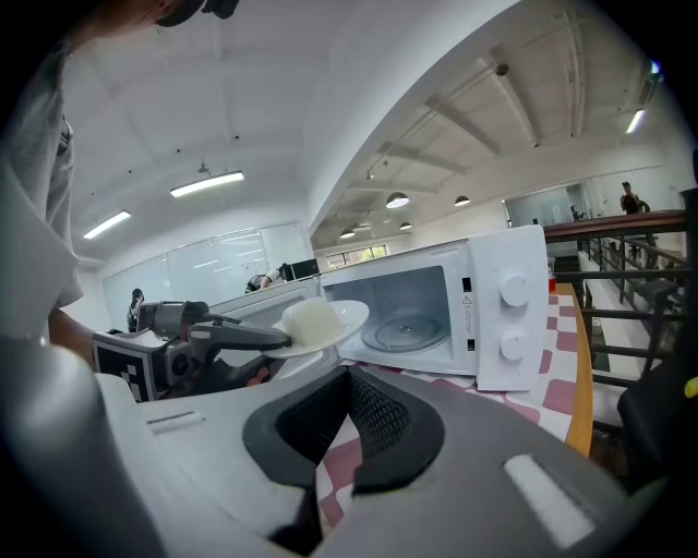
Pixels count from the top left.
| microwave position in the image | (480, 306) |
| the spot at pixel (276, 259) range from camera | 11 feet. |
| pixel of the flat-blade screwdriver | Not found. |
